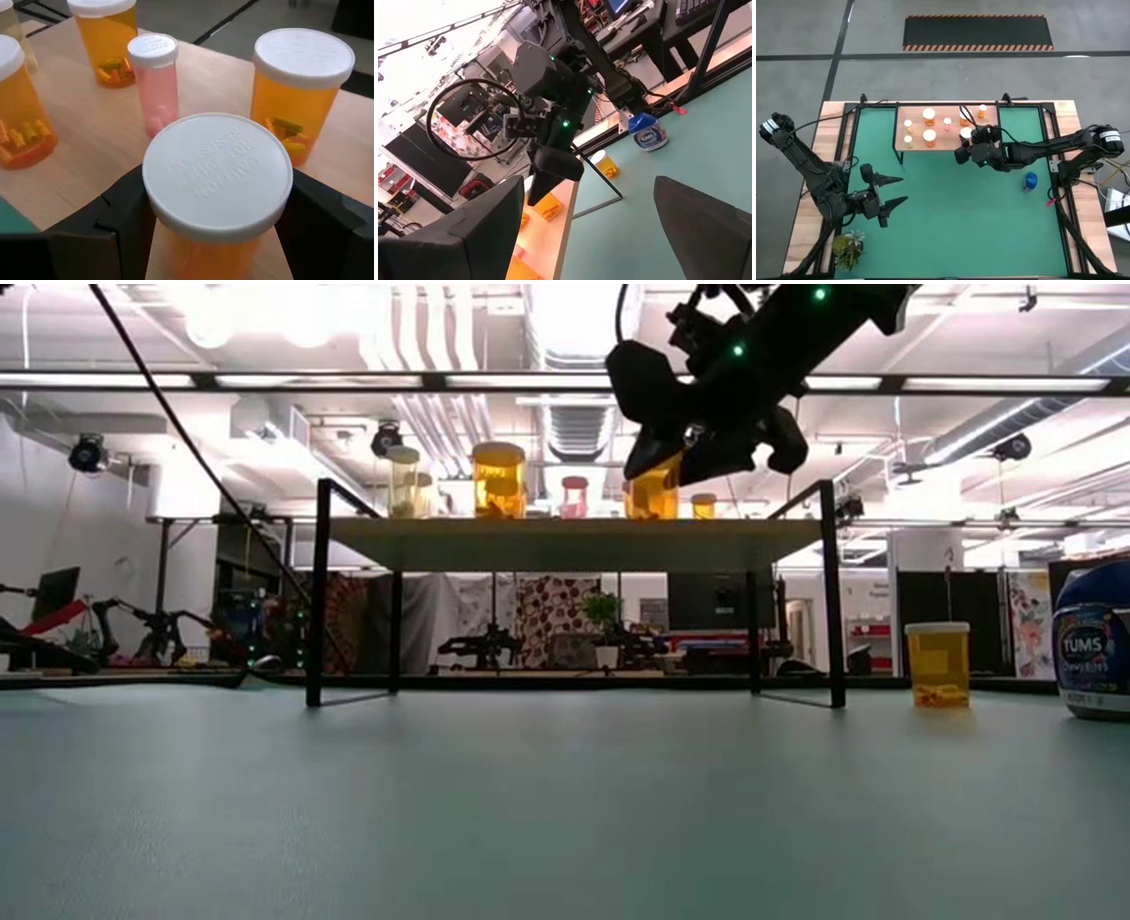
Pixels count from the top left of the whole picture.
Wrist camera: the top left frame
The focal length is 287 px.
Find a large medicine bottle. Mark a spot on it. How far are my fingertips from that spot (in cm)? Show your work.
Where the fingertips would meet: pixel (220, 176), depth ≈ 10.9 cm
Large medicine bottle: pixel (215, 203), depth ≈ 7.8 cm
Forward = object depth - fingertip depth = 7.8 - 10.9 = -3.1 cm
Right of the fingertips ≈ -0.4 cm
Down from the fingertips ≈ 0.2 cm
Total distance = sqrt(forward^2 + right^2 + down^2) = sqrt((-3.1)^2 + (-0.4)^2 + 0.2^2) = 3.1 cm
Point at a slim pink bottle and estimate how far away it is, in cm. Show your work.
Position in the image: (154, 81)
Edge pixels: (137, 85), (177, 84)
Size in pixels = sqrt((177 - 137)^2 + (85 - 84)^2) = 40 px
Physical size ≈ 2.2 cm
Distance from the camera = focal length * physical size / size in pixels = 287 * 2.2 / 40 = 15.8 cm
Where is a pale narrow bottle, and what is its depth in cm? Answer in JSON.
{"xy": [0, 23], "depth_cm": 21.0}
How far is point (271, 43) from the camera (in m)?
0.135
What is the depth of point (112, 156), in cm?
17.5
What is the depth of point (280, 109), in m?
0.137
